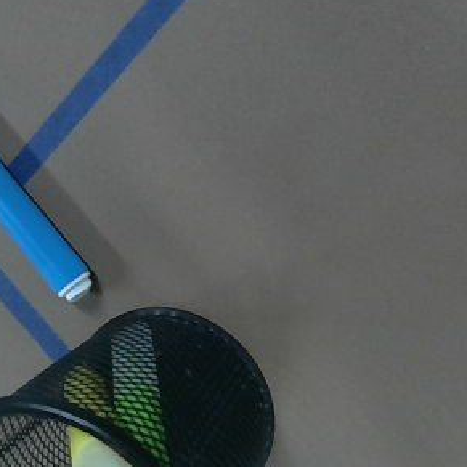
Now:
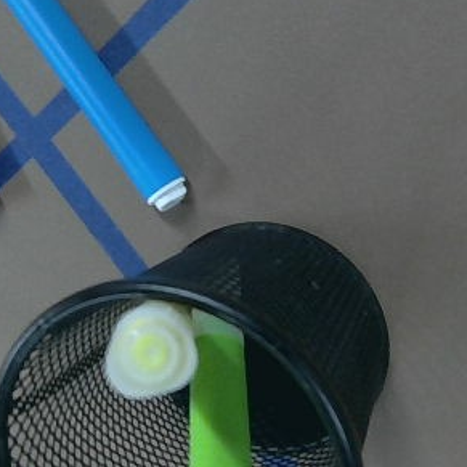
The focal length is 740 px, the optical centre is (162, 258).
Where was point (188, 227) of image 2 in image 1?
[98, 312]
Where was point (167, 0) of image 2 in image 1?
[61, 122]
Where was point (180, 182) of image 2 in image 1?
[86, 276]
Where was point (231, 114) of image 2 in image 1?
[123, 216]
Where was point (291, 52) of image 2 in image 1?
[166, 163]
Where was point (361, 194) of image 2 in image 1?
[237, 281]
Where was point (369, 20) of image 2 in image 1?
[227, 135]
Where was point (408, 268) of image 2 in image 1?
[281, 342]
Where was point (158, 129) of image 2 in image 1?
[64, 230]
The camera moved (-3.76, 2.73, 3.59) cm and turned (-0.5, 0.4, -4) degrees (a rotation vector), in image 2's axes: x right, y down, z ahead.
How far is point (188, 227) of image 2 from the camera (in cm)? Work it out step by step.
Match in image 1: (98, 312)
Lens distortion: small
Without the rotation = (98, 312) rotated by (0.5, -0.4, 4) degrees = (89, 301)
Disparity in x = 89 - 188 = -99 px
Pixels from centre = 89 - 162 = -73 px
Depth = (focal length * move right - pixels from centre * move ahead) / disparity = (740 * (-3.76) - (-73) * 3.59) / (-99) = (-2782.4 - (-262.07)) / (-99) = -2520.33 / (-99) = 25.5 cm
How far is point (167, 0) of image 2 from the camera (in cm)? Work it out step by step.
Match in image 1: (61, 122)
Lens distortion: small
Without the rotation = (61, 122) rotated by (0.5, -0.4, 4) degrees = (66, 108)
Disparity in y = 108 - 0 = 108 px
Pixels from centre = 108 - 258 = -150 px
Depth = (focal length * move down - pixels from centre * move ahead) / disparity = (740 * 2.73 - (-150) * 3.59) / 108 = (2020.2 - (-538.5)) / 108 = 2558.7 / 108 = 23.7 cm
